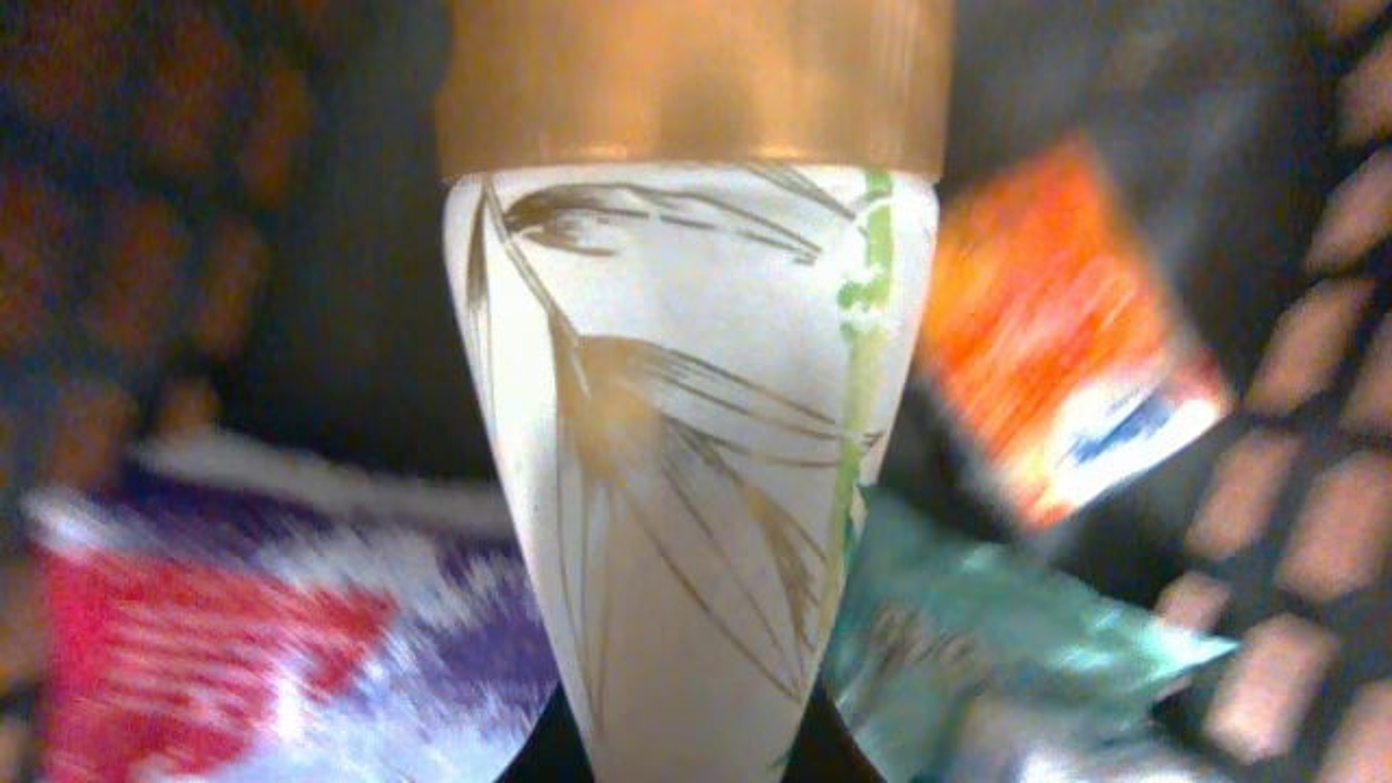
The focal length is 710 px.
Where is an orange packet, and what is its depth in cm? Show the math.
Pixel: (1066, 359)
Endpoints: (967, 193), (1132, 478)
Apparent size = √((1132 - 967)² + (478 - 193)²) = 329 px
Real size ≈ 7.4 cm
Depth = focal length × real size / apparent size = 710 × 7.4 / 329 = 16.0 cm
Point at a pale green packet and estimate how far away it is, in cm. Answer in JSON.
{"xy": [968, 623], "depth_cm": 16.2}
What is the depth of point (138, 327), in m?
0.133
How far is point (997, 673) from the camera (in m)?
0.158
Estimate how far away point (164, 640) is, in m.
0.121
